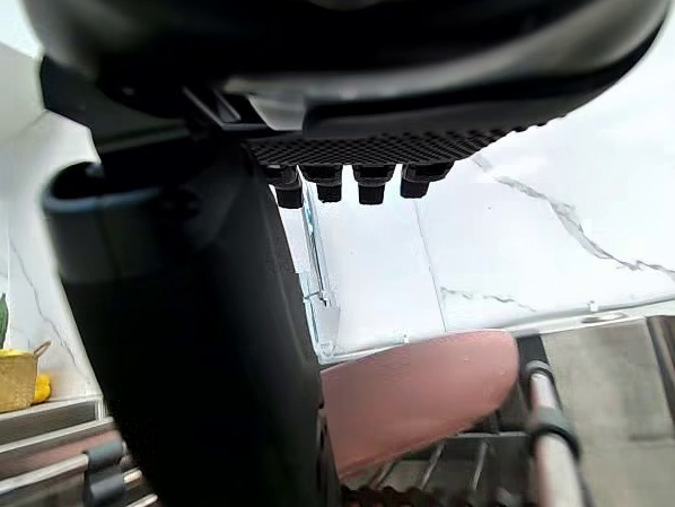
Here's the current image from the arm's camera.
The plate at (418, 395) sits 14 cm from the camera.
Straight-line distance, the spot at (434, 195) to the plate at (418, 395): 36 cm.
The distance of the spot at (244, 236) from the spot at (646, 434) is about 27 cm.
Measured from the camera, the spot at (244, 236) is 6 cm away.
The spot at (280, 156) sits 8 cm from the camera.
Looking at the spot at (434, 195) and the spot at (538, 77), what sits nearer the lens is the spot at (538, 77).
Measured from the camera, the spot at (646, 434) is 20 cm away.
